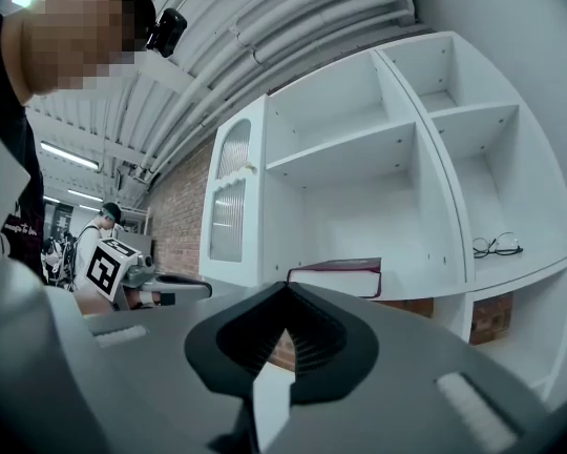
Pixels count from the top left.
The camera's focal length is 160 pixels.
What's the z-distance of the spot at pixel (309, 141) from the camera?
~0.619 m
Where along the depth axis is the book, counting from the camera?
~0.241 m
